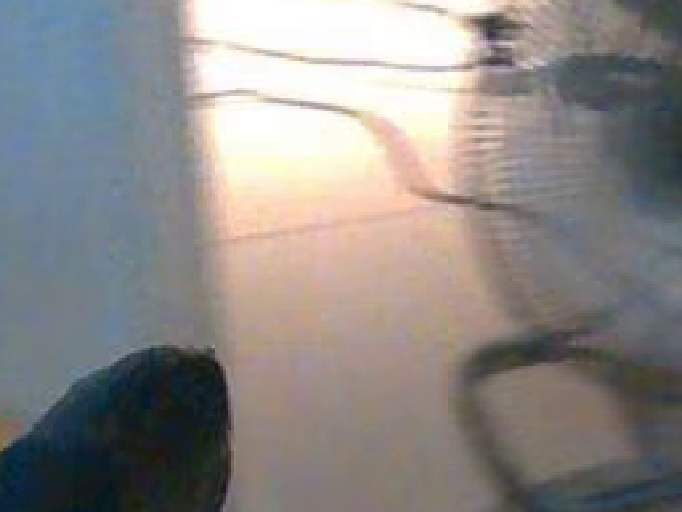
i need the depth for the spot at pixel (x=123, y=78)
about 0.681 meters
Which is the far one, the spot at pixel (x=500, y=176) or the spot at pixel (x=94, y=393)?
the spot at pixel (x=500, y=176)
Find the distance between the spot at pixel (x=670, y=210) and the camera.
about 0.845 meters
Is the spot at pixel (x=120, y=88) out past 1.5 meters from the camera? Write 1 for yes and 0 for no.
0
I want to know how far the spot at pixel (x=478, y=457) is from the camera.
about 0.998 meters
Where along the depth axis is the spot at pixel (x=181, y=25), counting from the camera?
about 0.676 meters
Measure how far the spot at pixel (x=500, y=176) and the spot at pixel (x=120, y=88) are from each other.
about 0.301 meters
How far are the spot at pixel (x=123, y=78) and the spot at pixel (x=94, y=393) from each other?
about 0.611 meters
